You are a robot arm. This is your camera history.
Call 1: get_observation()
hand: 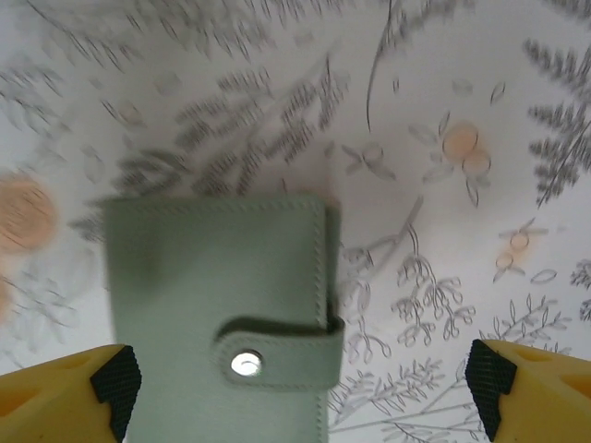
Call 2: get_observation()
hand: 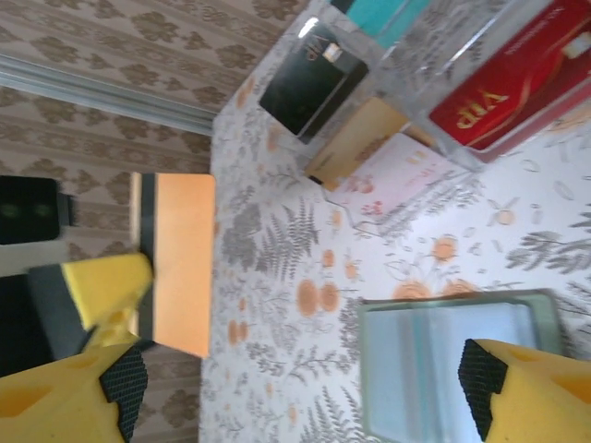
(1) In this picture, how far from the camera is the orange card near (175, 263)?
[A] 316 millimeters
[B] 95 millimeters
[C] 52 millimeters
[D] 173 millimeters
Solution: D
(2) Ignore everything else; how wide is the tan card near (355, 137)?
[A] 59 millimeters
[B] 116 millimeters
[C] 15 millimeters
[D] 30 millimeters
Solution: D
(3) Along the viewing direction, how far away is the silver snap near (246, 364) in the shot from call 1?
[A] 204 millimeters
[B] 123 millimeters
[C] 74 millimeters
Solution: B
